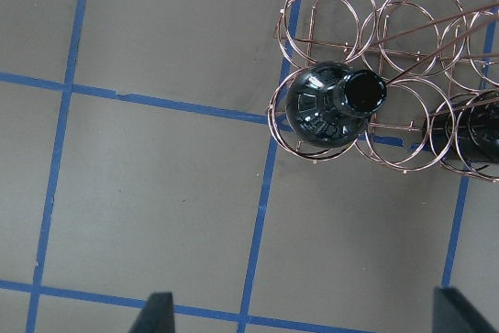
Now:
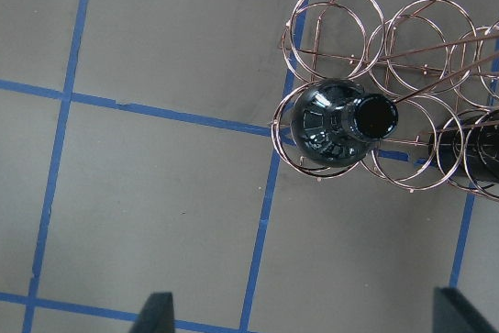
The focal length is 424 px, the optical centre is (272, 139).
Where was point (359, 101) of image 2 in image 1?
[348, 77]
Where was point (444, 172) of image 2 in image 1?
[436, 153]
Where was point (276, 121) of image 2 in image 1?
[272, 106]
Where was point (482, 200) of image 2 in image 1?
[475, 182]
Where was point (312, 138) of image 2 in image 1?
[307, 120]
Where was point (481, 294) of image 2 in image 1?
[476, 276]
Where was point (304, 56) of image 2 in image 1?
[299, 44]
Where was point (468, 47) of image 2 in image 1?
[459, 33]
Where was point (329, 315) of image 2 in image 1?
[328, 298]
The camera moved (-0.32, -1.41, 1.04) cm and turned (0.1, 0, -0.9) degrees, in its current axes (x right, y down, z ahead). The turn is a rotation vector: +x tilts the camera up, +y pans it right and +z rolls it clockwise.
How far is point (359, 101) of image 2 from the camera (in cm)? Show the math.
Same point in image 1: (348, 77)
Lens distortion: small
With the camera's turn undone = (348, 77) rotated by (-0.1, 0, 0.9) degrees = (349, 79)
Disparity in y = 79 - 101 = -22 px
Pixels from centre = 79 - 139 = -60 px
Depth = (focal length · move down - pixels from centre · move ahead) / disparity = (424 · (-1.41) - (-60) · 1.04) / (-22) = (-597.84 - (-62.4)) / (-22) = -535.44 / (-22) = 24.3 cm
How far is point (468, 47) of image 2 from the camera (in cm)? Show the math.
Same point in image 1: (459, 33)
Lens distortion: small
With the camera's turn undone = (459, 33) rotated by (-0.1, 0, 0.9) degrees = (461, 37)
Disparity in y = 37 - 47 = -10 px
Pixels from centre = 37 - 139 = -102 px
Depth = (focal length · move down - pixels from centre · move ahead) / disparity = (424 · (-1.41) - (-102) · 1.04) / (-10) = (-597.84 - (-106.08)) / (-10) = -491.76 / (-10) = 49.2 cm
